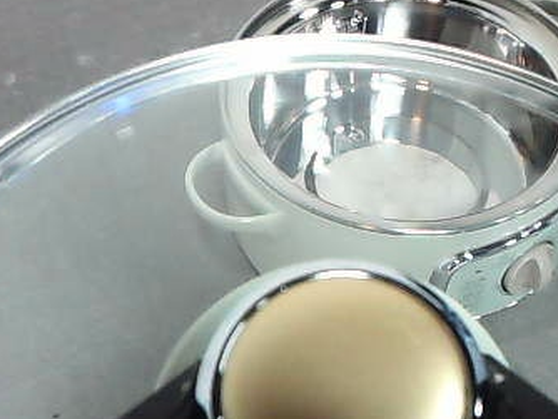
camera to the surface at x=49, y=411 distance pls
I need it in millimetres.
498mm.
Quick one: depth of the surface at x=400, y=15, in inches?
21.6in.
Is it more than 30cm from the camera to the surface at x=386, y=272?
Nope.
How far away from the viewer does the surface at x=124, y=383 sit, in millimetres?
507mm.
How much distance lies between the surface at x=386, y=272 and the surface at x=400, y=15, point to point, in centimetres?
46.2cm.
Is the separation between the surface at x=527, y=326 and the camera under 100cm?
Yep.
